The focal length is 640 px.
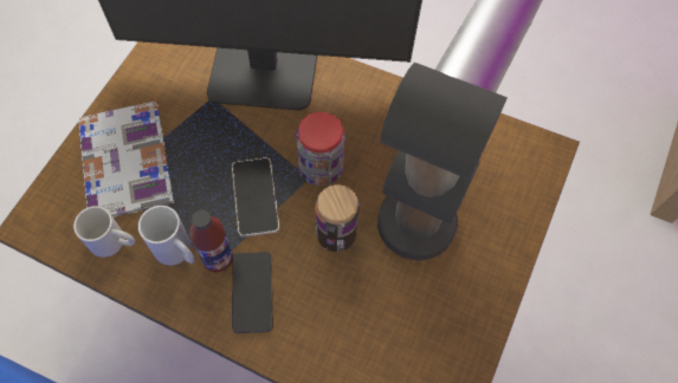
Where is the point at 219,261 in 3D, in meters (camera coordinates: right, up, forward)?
(-0.211, -0.124, 1.114)

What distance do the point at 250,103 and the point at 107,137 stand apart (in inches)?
11.81

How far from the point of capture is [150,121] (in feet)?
4.22

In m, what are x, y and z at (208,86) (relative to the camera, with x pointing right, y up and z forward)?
(-0.273, 0.220, 1.330)

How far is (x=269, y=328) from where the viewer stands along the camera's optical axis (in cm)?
110.3

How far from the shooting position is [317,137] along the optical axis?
1129 millimetres

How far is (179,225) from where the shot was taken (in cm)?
108.1

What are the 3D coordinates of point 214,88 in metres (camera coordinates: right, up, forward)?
(-0.261, 0.217, 1.329)

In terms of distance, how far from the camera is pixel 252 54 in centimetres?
131.2

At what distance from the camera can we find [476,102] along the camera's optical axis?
2.473 feet

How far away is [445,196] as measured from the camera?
3.235 feet

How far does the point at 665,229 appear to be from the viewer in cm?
198.2

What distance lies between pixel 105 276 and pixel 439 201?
0.62 meters

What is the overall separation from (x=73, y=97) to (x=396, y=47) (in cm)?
138.5

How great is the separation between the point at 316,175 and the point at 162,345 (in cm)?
88.1

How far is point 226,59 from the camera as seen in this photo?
4.470ft
